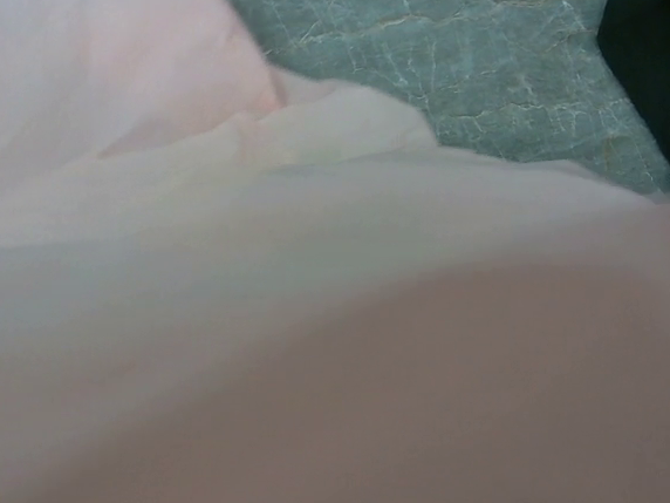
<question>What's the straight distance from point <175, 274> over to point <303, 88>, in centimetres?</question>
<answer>11.0 centimetres</answer>
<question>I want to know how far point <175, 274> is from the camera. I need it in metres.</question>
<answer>0.197 metres</answer>
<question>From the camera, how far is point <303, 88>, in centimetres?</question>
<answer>22.7 centimetres</answer>
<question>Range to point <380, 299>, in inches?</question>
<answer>7.1 inches</answer>
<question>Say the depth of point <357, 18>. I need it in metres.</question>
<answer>0.232 metres</answer>
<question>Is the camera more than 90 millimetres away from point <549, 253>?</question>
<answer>yes</answer>
